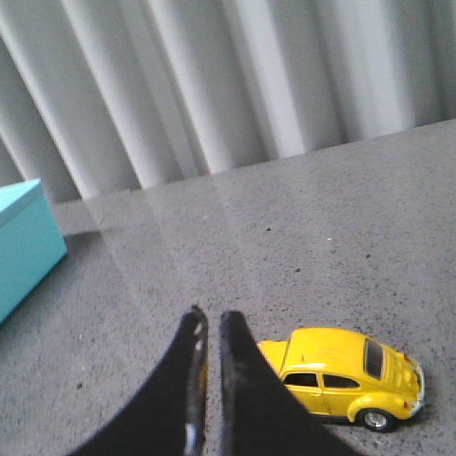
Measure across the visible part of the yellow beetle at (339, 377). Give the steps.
Real span ≈ 4.9 cm
Edges: (329, 416), (352, 331)
Span in the image = √((352 - 329)² + (416 - 331)²) = 88 px
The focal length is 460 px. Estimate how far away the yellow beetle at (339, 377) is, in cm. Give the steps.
Distance from the camera = focal length · real span / span in the image = 460 · 4.9 / 88 = 25.6 cm
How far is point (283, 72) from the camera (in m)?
0.621
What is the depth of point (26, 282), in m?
0.531
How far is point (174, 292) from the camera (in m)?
0.442
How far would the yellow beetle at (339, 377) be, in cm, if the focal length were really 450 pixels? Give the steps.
Distance from the camera = focal length · real span / span in the image = 450 · 4.9 / 88 = 25.1 cm
